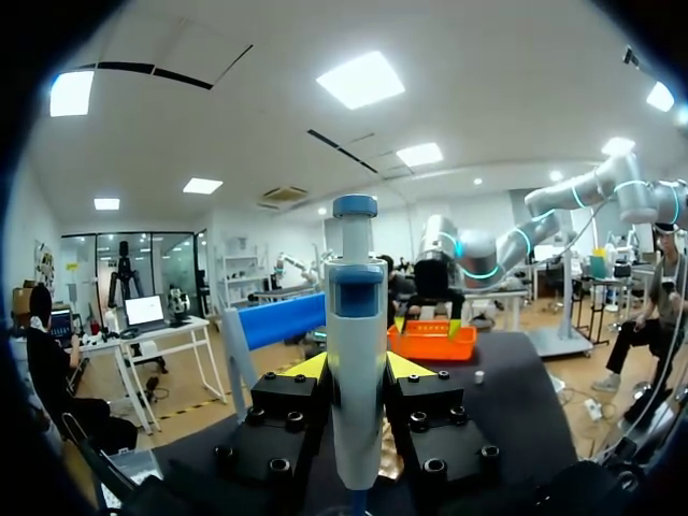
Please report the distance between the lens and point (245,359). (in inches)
11.9 in
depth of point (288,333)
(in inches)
15.4 in
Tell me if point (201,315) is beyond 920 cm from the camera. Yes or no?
no
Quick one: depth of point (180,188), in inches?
111.4 in
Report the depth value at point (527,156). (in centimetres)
268.8 cm
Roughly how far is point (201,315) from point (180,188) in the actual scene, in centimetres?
332.0 cm
